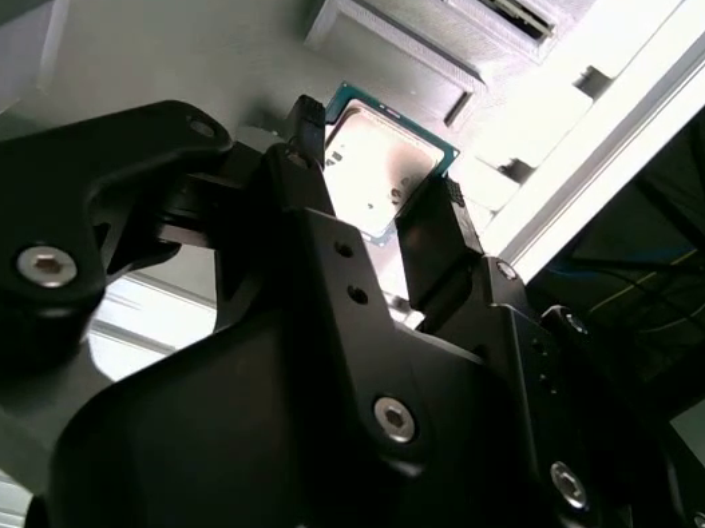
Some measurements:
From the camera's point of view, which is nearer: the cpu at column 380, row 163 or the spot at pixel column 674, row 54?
The cpu at column 380, row 163
